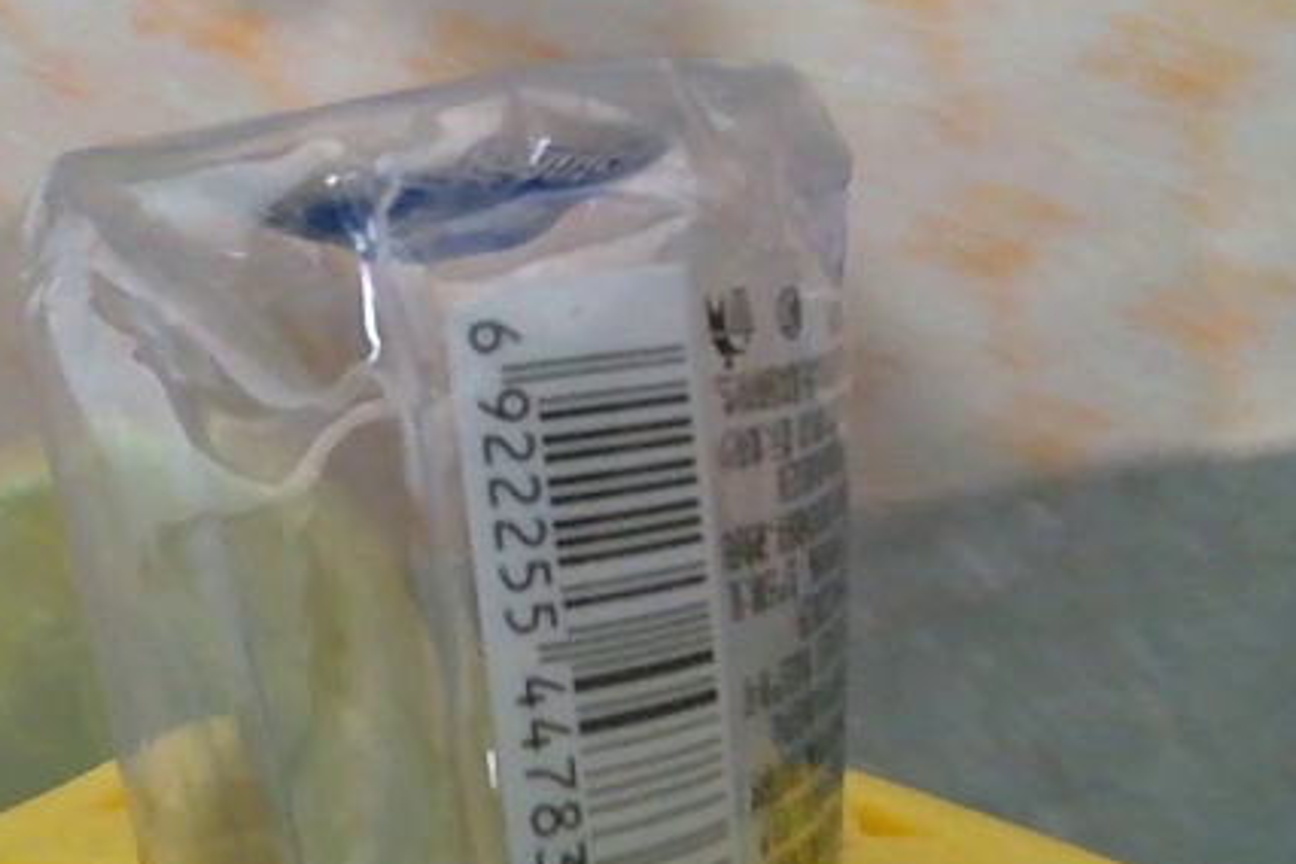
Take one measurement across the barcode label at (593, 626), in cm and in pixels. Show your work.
Real size: about 1.3 cm
Opposite edges: (485, 637), (715, 614)
Size in the image = sqrt((715 - 485)^2 + (637 - 614)^2) = 231 px
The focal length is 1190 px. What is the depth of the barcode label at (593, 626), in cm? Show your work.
Depth = focal length * real size / size in the image = 1190 * 1.3 / 231 = 6.7 cm
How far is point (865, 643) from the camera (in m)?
0.524
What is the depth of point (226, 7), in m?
0.392
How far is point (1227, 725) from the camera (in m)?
0.440
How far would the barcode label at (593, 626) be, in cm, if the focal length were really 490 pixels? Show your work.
Depth = focal length * real size / size in the image = 490 * 1.3 / 231 = 2.8 cm
